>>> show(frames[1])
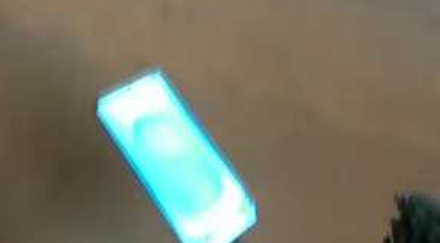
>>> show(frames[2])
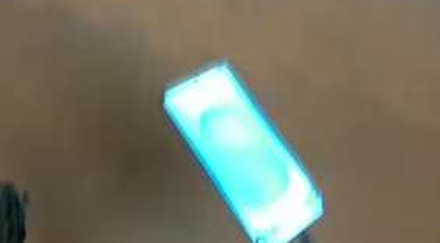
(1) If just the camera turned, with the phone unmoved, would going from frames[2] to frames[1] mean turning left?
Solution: No
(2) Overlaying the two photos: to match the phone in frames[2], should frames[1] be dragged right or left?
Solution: Right
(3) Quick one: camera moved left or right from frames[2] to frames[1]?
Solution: Right
